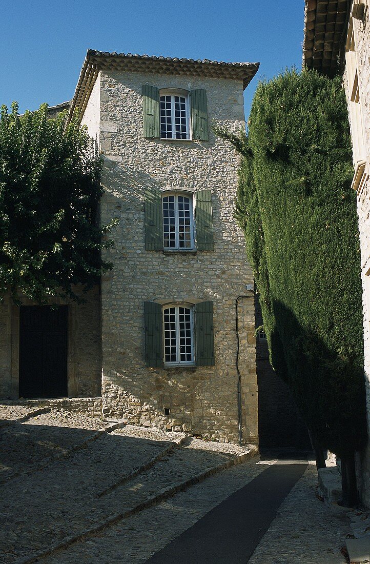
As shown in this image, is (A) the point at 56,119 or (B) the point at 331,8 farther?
(A) the point at 56,119

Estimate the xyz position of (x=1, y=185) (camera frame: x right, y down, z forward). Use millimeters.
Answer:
(-4182, -2199, 12391)

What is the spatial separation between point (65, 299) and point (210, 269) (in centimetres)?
390

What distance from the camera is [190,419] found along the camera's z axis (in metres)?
14.0

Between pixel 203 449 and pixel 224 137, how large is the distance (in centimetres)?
719

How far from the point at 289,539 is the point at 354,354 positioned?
8.49 ft

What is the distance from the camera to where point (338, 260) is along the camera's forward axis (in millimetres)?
7777

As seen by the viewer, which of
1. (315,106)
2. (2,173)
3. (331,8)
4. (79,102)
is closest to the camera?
(331,8)

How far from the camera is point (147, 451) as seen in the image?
37.3 feet

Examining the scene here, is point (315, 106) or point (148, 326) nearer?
point (315, 106)

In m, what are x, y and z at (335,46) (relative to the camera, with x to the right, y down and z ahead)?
(2.26, -3.52, 8.15)

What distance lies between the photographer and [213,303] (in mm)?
14453

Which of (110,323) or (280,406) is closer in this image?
(110,323)

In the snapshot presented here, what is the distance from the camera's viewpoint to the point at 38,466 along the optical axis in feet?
30.4

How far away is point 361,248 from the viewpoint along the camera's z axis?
7.55 metres

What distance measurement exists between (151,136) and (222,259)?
384 cm

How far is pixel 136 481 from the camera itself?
31.2 feet

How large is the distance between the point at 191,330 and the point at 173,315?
0.63 meters

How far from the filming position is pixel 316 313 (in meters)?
7.86

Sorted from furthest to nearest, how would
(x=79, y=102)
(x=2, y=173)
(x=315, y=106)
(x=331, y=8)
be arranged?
1. (x=79, y=102)
2. (x=2, y=173)
3. (x=315, y=106)
4. (x=331, y=8)

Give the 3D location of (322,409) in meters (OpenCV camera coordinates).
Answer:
(1.94, 1.81, 7.69)

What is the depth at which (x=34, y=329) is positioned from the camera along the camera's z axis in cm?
1469

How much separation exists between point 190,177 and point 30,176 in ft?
14.2
